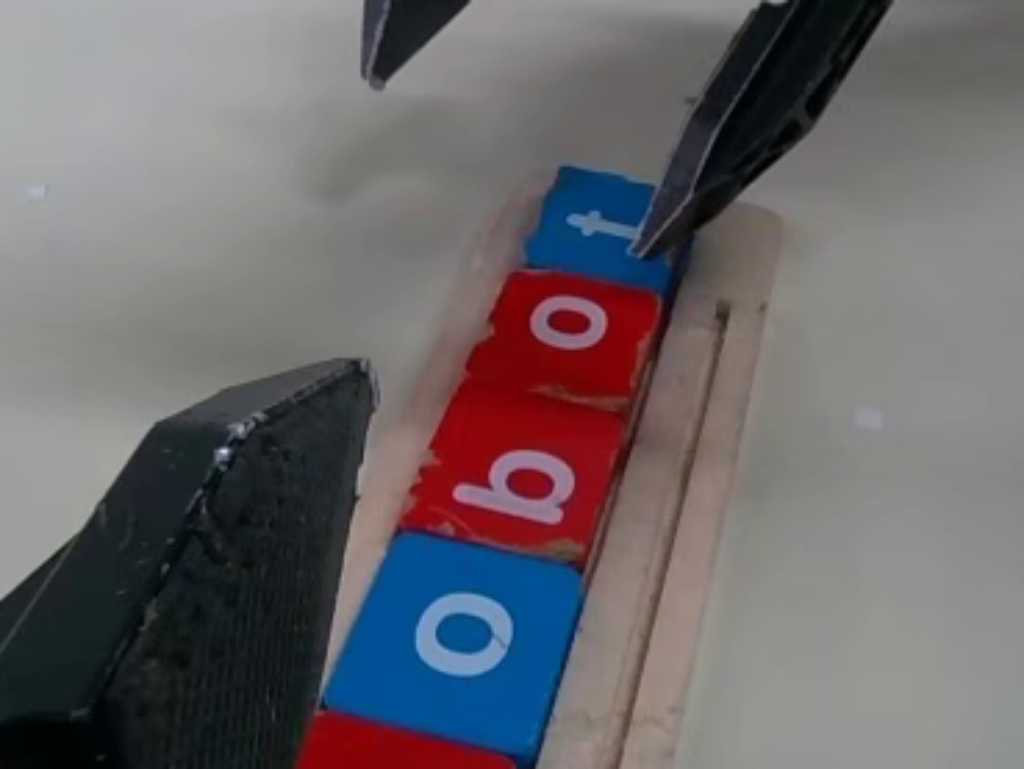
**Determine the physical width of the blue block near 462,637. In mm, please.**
30 millimetres or so.

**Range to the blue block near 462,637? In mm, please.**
Estimated at 157 millimetres.

